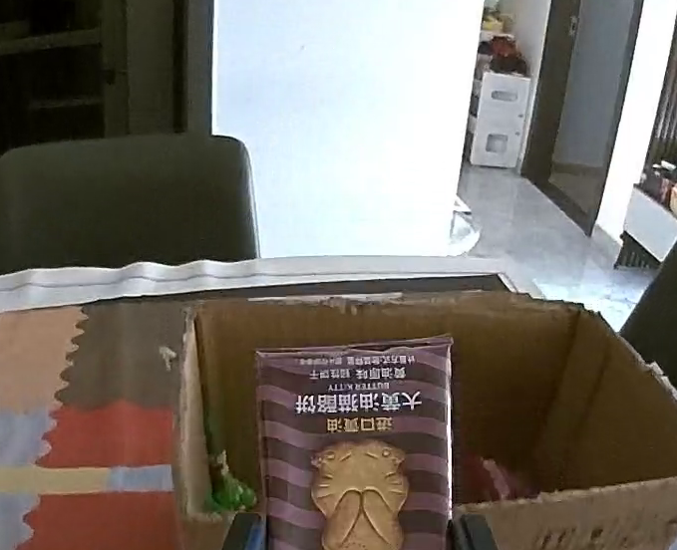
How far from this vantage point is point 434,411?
0.12 metres

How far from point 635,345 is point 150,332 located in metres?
0.67

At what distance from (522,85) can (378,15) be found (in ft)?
7.81

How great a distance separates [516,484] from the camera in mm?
352

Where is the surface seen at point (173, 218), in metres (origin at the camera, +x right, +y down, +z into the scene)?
(-0.210, -0.076, 0.769)

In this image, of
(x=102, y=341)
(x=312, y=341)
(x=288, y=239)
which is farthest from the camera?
(x=288, y=239)

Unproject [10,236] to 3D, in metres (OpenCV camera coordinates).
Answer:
(-0.430, -0.065, 0.727)

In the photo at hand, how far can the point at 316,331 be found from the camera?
32.5cm

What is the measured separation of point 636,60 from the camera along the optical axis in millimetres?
2369

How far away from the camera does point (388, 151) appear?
4.773ft

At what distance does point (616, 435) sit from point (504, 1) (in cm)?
401.4

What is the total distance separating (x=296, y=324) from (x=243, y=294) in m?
0.32

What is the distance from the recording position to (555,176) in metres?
3.57

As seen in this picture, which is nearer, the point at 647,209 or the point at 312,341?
the point at 312,341

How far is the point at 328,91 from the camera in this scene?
136.4 centimetres

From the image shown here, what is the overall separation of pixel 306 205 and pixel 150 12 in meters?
0.63

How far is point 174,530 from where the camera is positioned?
355 millimetres

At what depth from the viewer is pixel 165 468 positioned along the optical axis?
40.4cm

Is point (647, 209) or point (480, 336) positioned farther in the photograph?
point (647, 209)

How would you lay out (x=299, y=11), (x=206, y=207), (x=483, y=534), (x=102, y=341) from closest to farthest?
(x=483, y=534) < (x=102, y=341) < (x=206, y=207) < (x=299, y=11)

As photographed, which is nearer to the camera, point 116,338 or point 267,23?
point 116,338

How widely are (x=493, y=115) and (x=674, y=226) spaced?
63.97 inches

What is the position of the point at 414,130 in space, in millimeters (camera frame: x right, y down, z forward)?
(178, -351, 1439)
